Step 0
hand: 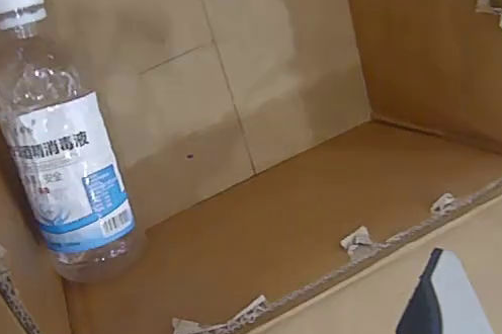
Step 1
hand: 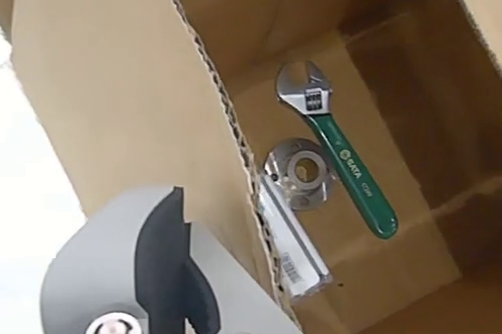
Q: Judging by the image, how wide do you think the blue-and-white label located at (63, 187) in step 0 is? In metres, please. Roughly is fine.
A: 0.06 m
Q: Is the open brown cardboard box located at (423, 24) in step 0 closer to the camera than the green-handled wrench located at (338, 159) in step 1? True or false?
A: true
